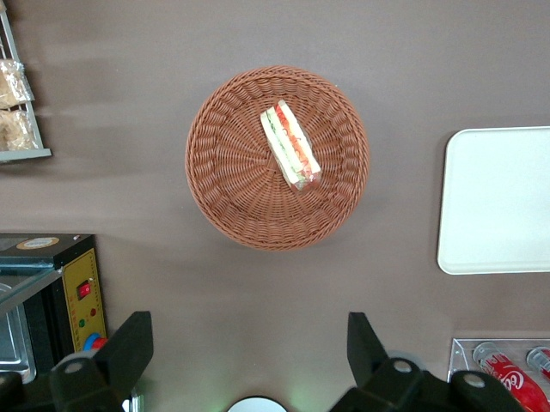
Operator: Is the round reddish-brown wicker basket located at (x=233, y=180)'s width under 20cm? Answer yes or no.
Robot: no
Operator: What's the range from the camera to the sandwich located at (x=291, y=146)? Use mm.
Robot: 479
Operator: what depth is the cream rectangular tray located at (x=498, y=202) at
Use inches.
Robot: 23.3
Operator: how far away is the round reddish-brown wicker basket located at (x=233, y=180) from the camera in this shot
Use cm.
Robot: 58.4
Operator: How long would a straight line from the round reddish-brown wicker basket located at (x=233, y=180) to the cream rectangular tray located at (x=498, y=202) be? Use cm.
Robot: 47.5
